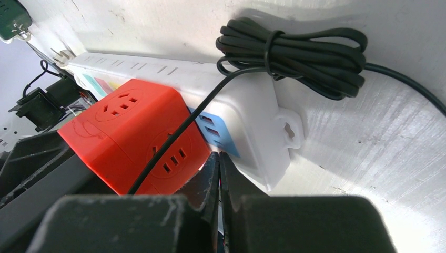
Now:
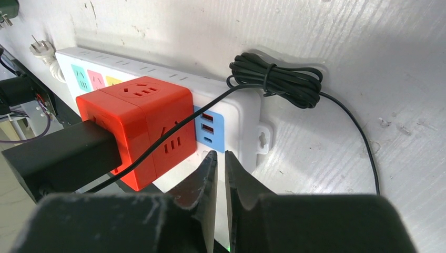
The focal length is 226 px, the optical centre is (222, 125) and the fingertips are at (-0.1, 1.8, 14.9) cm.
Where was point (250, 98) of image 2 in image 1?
[253, 86]
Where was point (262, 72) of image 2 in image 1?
[260, 49]
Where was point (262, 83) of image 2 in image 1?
[264, 66]
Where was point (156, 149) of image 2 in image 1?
[151, 174]
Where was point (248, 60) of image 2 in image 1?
[239, 33]
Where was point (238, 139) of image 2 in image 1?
[249, 140]
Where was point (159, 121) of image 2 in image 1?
[144, 142]
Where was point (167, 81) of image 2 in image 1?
[153, 81]
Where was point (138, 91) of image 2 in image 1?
[116, 108]
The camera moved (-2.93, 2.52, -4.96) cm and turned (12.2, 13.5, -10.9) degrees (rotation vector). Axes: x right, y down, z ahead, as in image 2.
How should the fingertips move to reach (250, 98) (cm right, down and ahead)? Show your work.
Match in image 1: (253, 86)
Lens distortion: small
Corrected for the turn = (253, 86) rotated by (-12.2, -13.5, 10.9) degrees = (202, 136)
Shift in x = 202 - 250 = -48 px
Pixels from centre = 202 - 222 = -20 px
Depth = (focal length * move right - pixels from centre * move ahead) / shift = (226 * (-2.93) - (-20) * (-4.96)) / (-48) = (-662.18 - 99.2) / (-48) = -761.38 / (-48) = 15.9 cm
Right of the camera = (x - centre x) * depth / focal length = (250 - 222) * 15.9 / 226 = 2.0 cm
Down from the camera = (y - centre y) * depth / focal length = (98 - 125) * 15.9 / 226 = -1.9 cm
Offset = (right, down, depth) - fingertips = (2.0, -1.9, 15.9) - (-0.1, 1.8, 14.9) = (2.1, -3.7, 1.0) cm
Is that point where the fingertips would close? no
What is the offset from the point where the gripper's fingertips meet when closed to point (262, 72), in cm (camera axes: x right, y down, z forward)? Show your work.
Match in image 1: (260, 49)
Lens distortion: small
Corrected for the turn = (260, 49) rotated by (-12.2, -13.5, 10.9) degrees = (214, 103)
Shift in x = 214 - 262 = -48 px
Pixels from centre = 214 - 222 = -8 px
Depth = (focal length * move right - pixels from centre * move ahead) / shift = (226 * (-2.93) - (-8) * (-4.96)) / (-48) = (-662.18 - 39.68) / (-48) = -701.86 / (-48) = 14.6 cm
Right of the camera = (x - centre x) * depth / focal length = (262 - 222) * 14.6 / 226 = 2.6 cm
Down from the camera = (y - centre y) * depth / focal length = (72 - 125) * 14.6 / 226 = -3.4 cm
Offset = (right, down, depth) - fingertips = (2.6, -3.4, 14.6) - (-0.1, 1.8, 14.9) = (2.7, -5.2, -0.3) cm
Is that point where the fingertips would close? no
